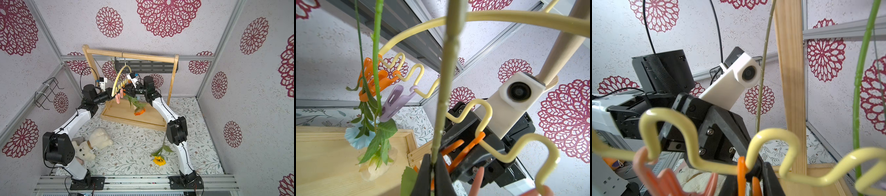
| distance from fingertips to the orange clothespin at x=740, y=170 | 3.2 cm |
